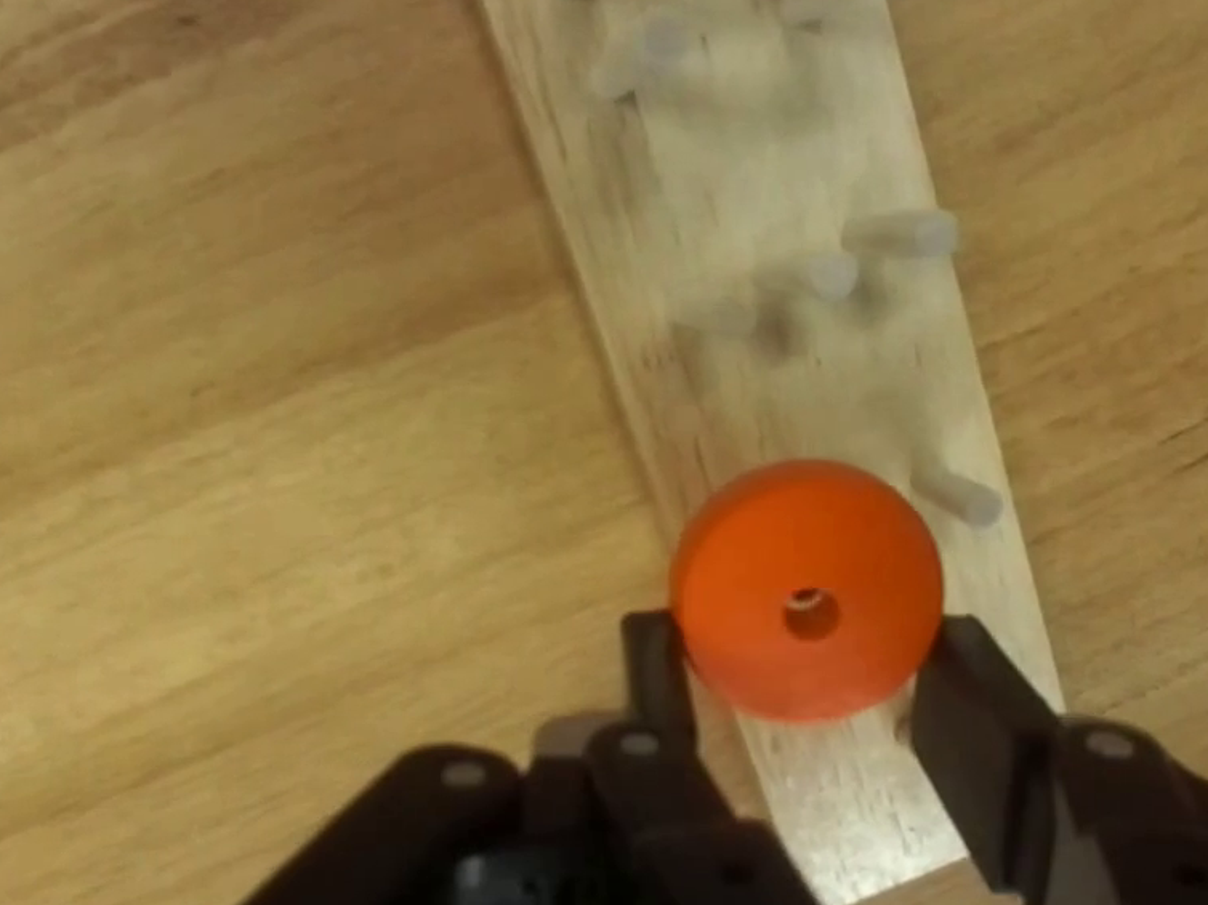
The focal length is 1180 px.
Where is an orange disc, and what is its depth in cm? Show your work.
Pixel: (806, 587)
Edges: (672, 591), (942, 591)
Size in the image = 942 − 672 = 270 px
Real size ≈ 3.7 cm
Depth = focal length × real size ÷ size in the image = 1180 × 3.7 ÷ 270 = 16.2 cm
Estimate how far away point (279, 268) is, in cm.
17.5
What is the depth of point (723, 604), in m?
0.155
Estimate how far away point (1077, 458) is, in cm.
20.0
